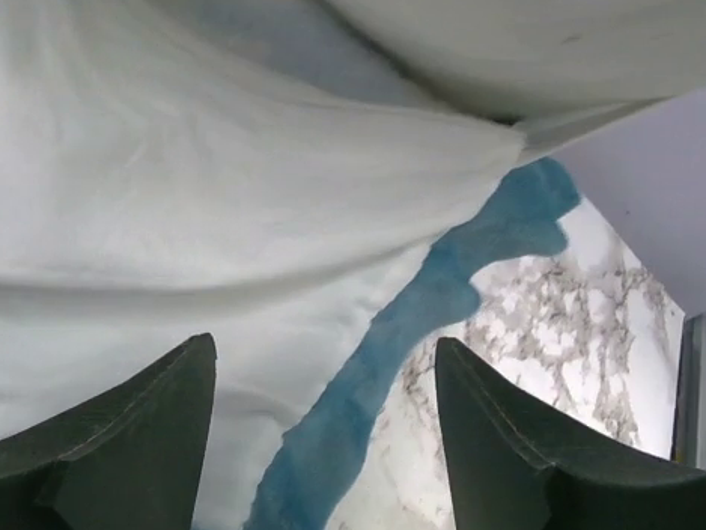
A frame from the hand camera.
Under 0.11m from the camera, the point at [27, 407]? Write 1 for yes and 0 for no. 0
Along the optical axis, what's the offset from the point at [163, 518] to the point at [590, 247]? 0.363m
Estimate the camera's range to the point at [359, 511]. 0.219m
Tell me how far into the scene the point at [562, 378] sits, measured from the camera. 0.349m
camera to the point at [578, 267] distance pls 0.438m
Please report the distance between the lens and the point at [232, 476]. 0.184m
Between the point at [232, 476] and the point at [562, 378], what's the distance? 0.232m
